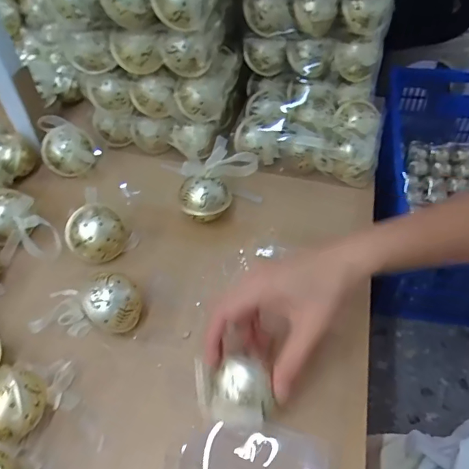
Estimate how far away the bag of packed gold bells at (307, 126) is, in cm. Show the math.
Edges: (244, 108), (378, 141)
True size ~ 17.4 cm
Size in the image = sqrt((378 - 244)**2 + (141 - 108)**2) = 138 px
Focal length ~ 440 px
Depth = focal length * true size / size in the image = 440 * 17.4 / 138 = 55.5 cm
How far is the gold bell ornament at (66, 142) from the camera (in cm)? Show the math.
Edges: (64, 118), (64, 177)
True size ~ 7.2 cm
Size in the image = 177 - 118 = 59 px
Depth = focal length * true size / size in the image = 440 * 7.2 / 59 = 53.7 cm
